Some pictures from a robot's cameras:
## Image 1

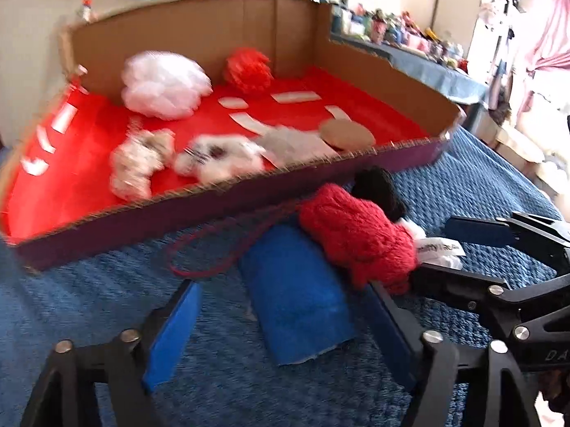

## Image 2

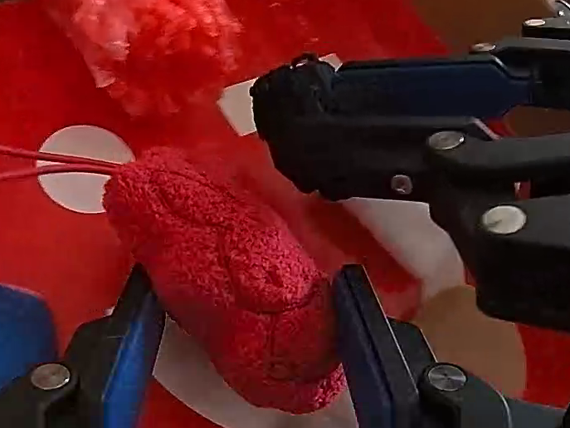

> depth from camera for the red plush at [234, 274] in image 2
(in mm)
103 mm
